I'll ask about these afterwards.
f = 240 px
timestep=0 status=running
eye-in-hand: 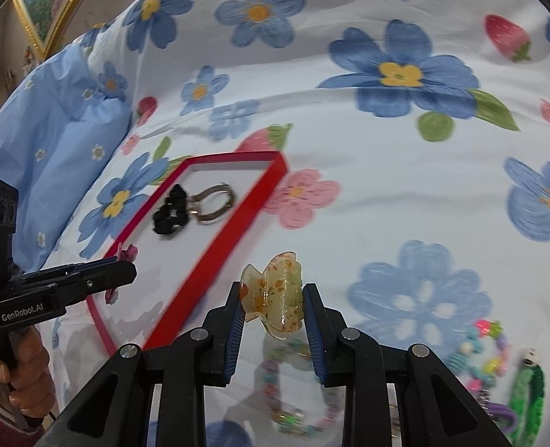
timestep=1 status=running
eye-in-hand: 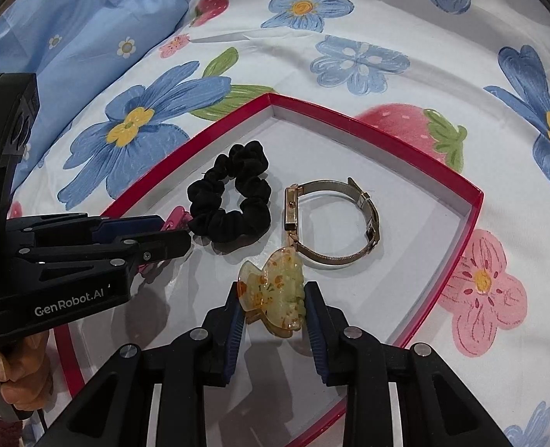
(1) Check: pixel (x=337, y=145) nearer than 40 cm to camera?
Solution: Yes
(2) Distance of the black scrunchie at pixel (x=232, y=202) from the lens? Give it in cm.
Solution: Around 17.0 cm
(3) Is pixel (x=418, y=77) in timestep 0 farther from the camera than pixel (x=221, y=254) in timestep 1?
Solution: Yes
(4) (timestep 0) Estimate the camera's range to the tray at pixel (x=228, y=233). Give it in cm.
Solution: Around 22.3 cm
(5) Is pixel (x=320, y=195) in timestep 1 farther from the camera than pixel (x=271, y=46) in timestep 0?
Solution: No
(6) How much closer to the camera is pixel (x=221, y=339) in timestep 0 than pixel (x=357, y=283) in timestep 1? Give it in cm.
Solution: 4.8 cm
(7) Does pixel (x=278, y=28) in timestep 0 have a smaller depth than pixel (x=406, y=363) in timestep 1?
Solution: No
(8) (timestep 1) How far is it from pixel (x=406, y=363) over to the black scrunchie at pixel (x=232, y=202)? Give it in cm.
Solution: Around 14.6 cm
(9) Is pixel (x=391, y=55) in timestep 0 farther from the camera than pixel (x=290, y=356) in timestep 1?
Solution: Yes
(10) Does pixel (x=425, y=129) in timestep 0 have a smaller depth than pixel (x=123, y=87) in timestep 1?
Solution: Yes
